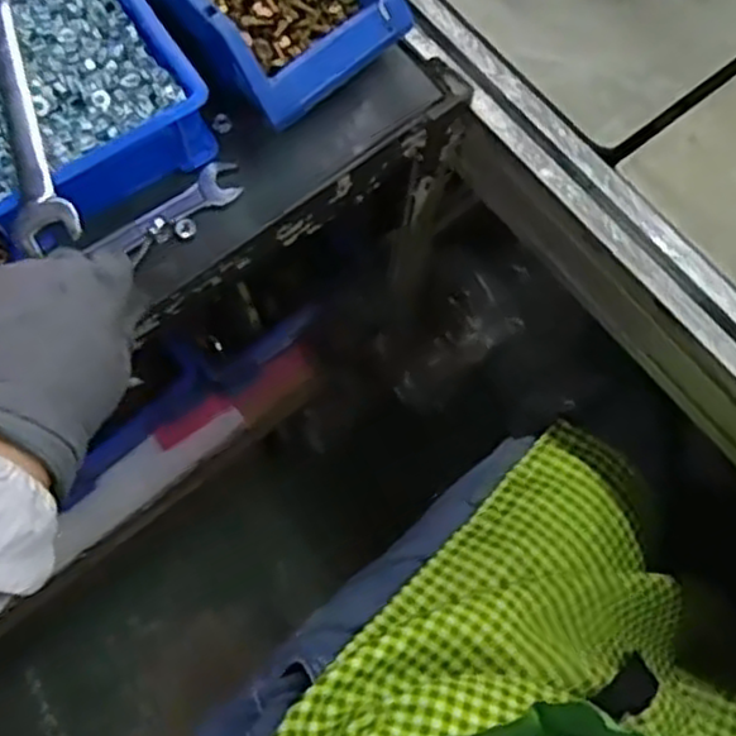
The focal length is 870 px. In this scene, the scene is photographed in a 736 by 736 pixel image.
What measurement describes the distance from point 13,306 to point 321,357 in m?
0.544

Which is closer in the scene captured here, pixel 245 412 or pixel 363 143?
pixel 363 143

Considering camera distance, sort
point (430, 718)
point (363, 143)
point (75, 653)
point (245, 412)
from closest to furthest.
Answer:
point (430, 718) → point (363, 143) → point (245, 412) → point (75, 653)

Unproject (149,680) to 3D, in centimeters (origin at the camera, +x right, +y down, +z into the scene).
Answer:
(-27.7, 39.5, 110.7)

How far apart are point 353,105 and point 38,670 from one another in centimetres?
85.5

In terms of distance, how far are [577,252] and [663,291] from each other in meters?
0.060

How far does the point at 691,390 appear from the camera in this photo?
556 millimetres

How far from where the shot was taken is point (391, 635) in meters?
0.518

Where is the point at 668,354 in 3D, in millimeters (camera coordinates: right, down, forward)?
(184, -9, 548)

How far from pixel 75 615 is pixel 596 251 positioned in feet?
2.732

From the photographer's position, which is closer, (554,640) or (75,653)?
(554,640)

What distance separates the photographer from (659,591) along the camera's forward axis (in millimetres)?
621

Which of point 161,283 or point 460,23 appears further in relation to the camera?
point 460,23

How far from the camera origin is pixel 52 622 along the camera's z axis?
1.070 metres

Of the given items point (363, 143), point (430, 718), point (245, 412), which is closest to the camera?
point (430, 718)

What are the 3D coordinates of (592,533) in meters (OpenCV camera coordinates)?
(0.154, 0.114, 0.619)

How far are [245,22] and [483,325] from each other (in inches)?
21.72

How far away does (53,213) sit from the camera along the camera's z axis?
0.432 m

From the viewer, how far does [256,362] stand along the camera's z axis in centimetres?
86.8

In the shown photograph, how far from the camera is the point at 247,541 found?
1.128 meters

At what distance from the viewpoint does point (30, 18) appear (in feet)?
1.645

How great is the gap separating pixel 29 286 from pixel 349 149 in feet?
0.711

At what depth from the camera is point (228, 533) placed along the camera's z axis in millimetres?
1117
